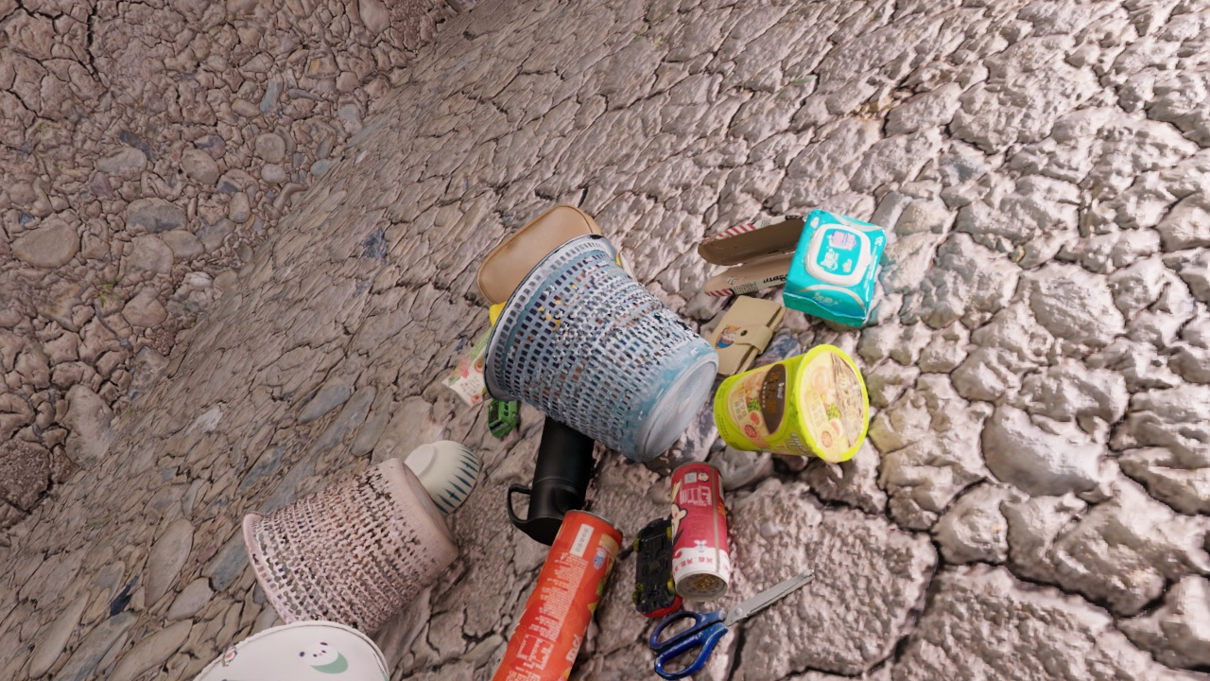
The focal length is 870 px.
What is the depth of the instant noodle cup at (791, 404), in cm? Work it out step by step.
Edge pixels: (714, 403), (869, 404)
Actual size ≈ 15.4 cm
Apparent size = √((869 - 714)² + (404 - 403)²) = 155 px
Distance = focal length × actual size / apparent size = 870 × 15.4 / 155 = 86.4 cm
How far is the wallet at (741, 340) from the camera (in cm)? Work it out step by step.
Edge pixels: (770, 300), (719, 374)
Actual size ≈ 10.8 cm
Apparent size = √((770 - 719)² + (374 - 300)²) = 90 px
Distance = focal length × actual size / apparent size = 870 × 10.8 / 90 = 104.4 cm
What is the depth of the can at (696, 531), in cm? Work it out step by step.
Edge pixels: (698, 462), (702, 601)
Actual size ≈ 13.7 cm
Apparent size = √((702 - 698)² + (601 - 462)²) = 139 px
Distance = focal length × actual size / apparent size = 870 × 13.7 / 139 = 85.7 cm
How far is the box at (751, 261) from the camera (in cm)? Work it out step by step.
Edge pixels: (697, 251), (802, 232)
Actual size ≈ 13.1 cm
Apparent size = √((802 - 697)² + (251 - 232)²) = 107 px
Distance = focal length × actual size / apparent size = 870 × 13.1 / 107 = 106.5 cm
